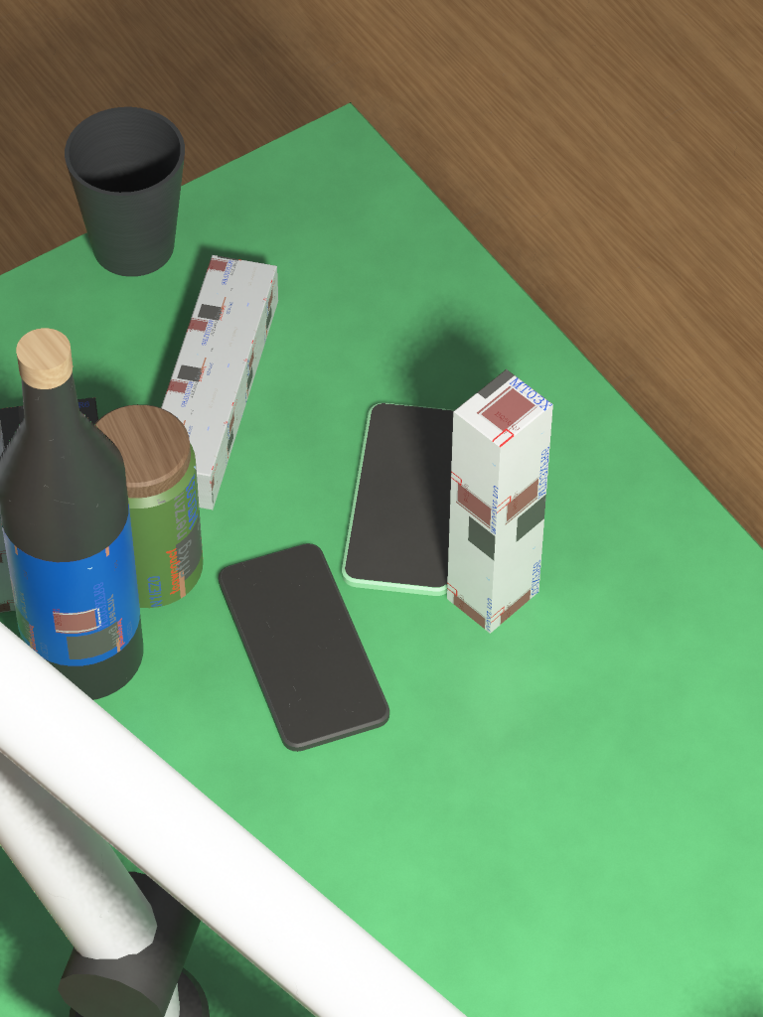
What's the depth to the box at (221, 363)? It's roughly 2.08 m from the lens.
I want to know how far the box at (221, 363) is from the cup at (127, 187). Just about 0.18 m.
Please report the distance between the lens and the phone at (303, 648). Estimated at 1.98 m.
